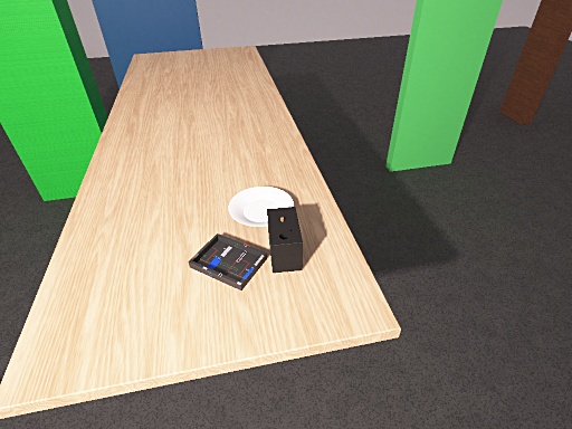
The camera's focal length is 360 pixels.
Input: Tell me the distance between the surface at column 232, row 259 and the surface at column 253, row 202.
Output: Around 18.8 cm
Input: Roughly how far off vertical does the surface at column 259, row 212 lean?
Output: Around 90 degrees
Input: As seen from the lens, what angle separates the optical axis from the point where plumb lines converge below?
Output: Around 50 degrees
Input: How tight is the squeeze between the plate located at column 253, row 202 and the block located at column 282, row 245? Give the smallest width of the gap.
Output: Around 1.1 cm
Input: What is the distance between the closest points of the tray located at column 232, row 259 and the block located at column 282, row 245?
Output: Around 0.7 cm
